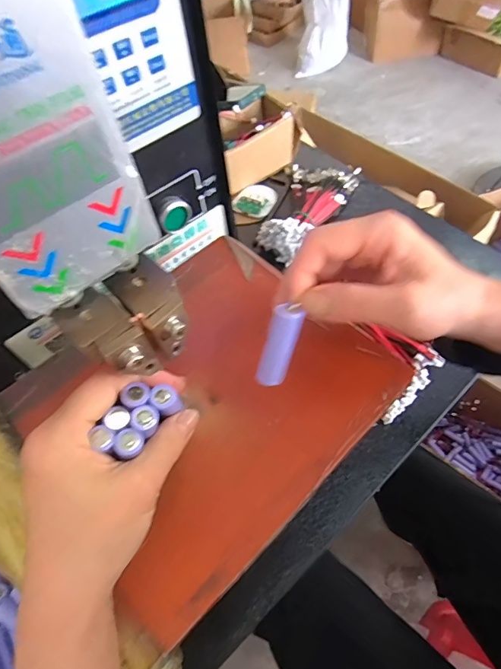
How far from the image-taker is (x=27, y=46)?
13.1cm

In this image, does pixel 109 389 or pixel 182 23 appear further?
pixel 182 23

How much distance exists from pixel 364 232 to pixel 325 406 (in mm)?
112

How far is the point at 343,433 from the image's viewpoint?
0.860 ft

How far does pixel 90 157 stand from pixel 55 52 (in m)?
0.03

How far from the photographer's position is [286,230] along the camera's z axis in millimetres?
474

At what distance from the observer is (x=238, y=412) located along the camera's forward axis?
27.9 centimetres

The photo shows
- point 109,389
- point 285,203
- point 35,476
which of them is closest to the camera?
point 35,476

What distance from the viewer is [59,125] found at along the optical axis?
5.89 inches

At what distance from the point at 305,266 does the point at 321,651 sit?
1.432 ft

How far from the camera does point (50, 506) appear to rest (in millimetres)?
196

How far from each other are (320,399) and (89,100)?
0.20 metres

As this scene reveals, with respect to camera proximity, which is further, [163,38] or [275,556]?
[275,556]

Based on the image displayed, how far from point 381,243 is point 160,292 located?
0.387ft

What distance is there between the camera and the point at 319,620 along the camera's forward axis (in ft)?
1.51

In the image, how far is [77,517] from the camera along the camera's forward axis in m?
0.19

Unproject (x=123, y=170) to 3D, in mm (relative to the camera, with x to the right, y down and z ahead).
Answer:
(-49, -64, 173)

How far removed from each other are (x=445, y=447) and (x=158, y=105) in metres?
0.99

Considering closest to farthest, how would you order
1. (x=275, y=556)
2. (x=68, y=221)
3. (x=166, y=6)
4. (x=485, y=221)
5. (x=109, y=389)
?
1. (x=68, y=221)
2. (x=109, y=389)
3. (x=166, y=6)
4. (x=275, y=556)
5. (x=485, y=221)

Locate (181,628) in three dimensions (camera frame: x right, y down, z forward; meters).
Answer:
(-0.035, 0.150, 0.217)

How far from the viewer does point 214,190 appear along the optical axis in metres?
0.39

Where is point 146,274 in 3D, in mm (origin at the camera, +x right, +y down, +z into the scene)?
(-53, -31, 224)

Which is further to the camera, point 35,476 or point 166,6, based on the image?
point 166,6
